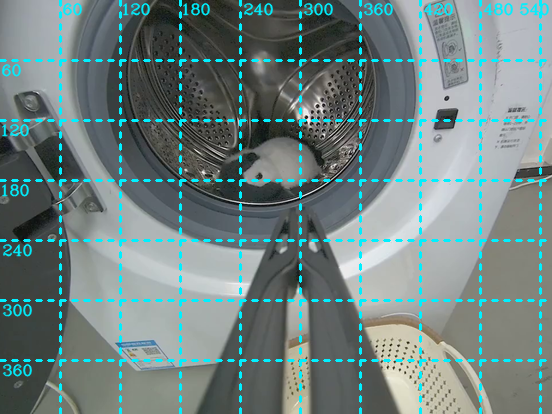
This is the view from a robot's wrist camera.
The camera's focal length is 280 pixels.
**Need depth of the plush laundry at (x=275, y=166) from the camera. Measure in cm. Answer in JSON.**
{"estimate_cm": 56}

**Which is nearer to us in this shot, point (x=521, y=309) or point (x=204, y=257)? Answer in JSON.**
{"estimate": "point (x=204, y=257)"}

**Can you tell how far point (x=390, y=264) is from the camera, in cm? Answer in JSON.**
{"estimate_cm": 40}

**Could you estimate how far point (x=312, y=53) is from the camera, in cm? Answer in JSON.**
{"estimate_cm": 65}

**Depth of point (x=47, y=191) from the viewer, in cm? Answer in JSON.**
{"estimate_cm": 32}

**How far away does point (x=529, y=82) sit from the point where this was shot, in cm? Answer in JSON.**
{"estimate_cm": 25}

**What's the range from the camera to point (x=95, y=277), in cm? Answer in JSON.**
{"estimate_cm": 43}

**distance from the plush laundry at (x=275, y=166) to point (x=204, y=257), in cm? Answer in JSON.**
{"estimate_cm": 23}

